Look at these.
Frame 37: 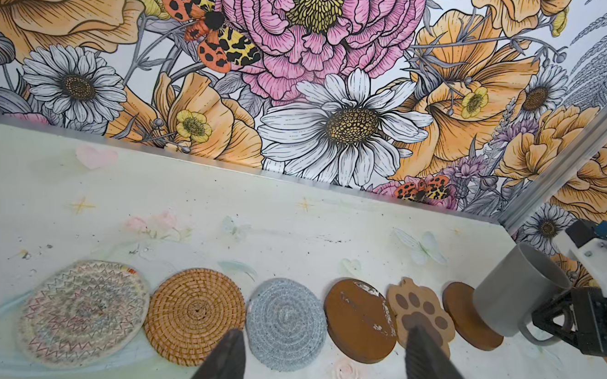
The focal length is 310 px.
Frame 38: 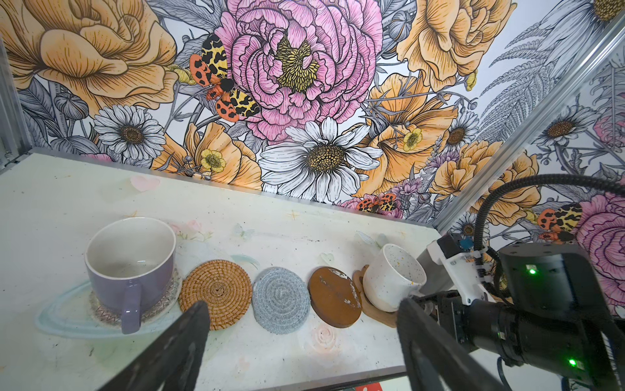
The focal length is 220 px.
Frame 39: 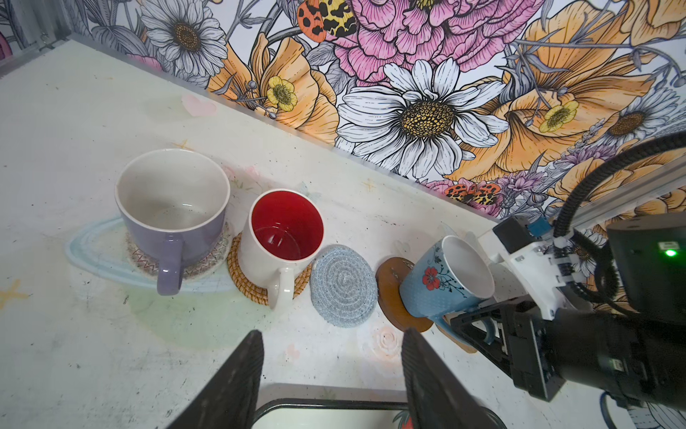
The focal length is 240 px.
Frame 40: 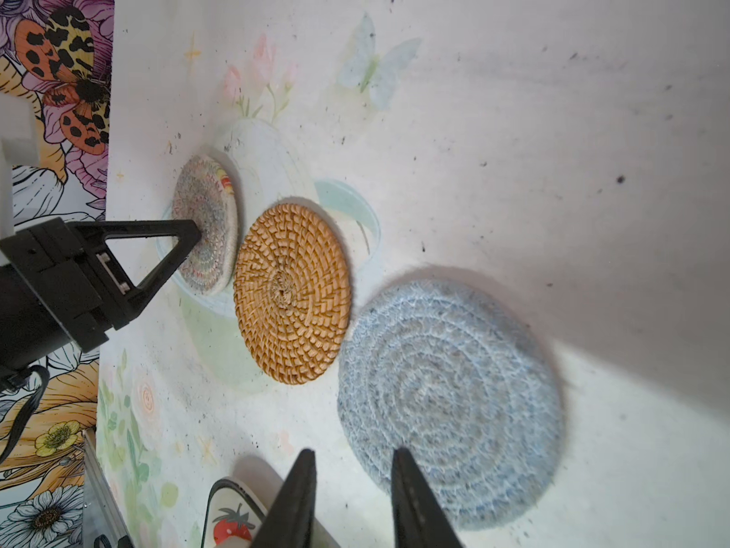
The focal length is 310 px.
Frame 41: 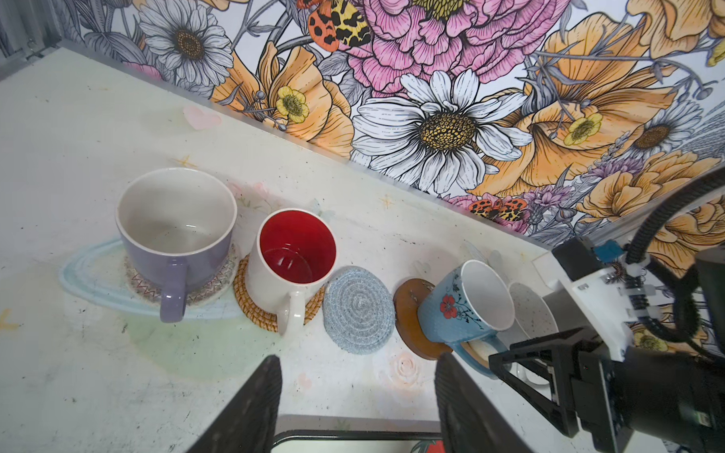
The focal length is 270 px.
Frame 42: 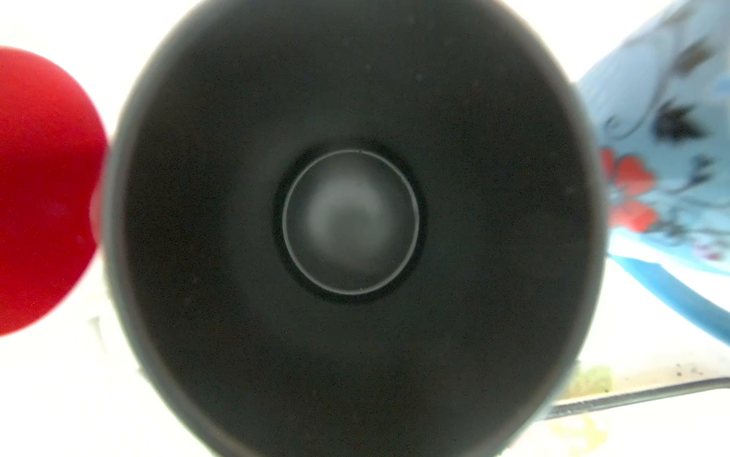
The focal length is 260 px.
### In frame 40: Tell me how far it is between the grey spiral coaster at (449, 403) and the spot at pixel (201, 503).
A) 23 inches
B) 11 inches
B

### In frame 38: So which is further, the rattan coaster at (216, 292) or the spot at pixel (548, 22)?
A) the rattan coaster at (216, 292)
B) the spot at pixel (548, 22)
B

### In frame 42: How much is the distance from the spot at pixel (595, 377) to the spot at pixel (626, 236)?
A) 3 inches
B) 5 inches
B

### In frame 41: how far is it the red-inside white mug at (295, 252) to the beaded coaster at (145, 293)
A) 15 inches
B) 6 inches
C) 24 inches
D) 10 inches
B

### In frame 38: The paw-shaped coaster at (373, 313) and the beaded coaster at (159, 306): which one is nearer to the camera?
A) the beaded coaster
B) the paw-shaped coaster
A

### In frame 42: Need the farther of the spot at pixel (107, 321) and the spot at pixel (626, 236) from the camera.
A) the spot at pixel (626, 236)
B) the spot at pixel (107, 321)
B

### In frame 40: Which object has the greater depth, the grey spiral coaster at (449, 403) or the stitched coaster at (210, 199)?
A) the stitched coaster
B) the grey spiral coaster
A

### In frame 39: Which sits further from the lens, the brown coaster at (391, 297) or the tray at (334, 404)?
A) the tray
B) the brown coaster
B

